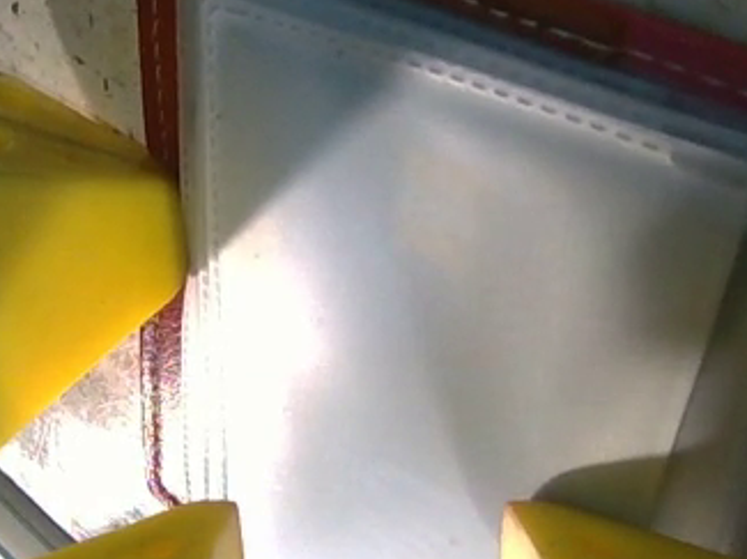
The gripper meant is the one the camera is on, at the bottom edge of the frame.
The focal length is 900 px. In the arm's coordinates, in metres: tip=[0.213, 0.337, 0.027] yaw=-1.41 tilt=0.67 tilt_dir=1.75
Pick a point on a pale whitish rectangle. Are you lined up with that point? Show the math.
Pale whitish rectangle: pixel (472, 318)
Where the gripper would land if lowered vertically: (425, 493)
Error right in the image ≈ 0.005 m
Error up in the image ≈ 0.026 m
Image right, in the arm's axes = (cos(yaw), sin(yaw)) = (cos(-1.41), sin(-1.41)) = (0.160, -0.987)
Image up, in the arm's axes = (-sin(yaw), cos(yaw)) = (0.987, 0.160)
Move = error right × image right + error up × image up = 0.005 × (0.160, -0.987) + 0.026 × (0.987, 0.160) = (0.026, -0.001) m
Goal = tip + move = (0.213, 0.337) + (0.026, -0.001) = (0.239, 0.336) m
Distance to move = √(0.026² + (-0.001)²) = 0.026 m
Lined up (within 0.02 m)? 0.026 ≥ 0.02, so no
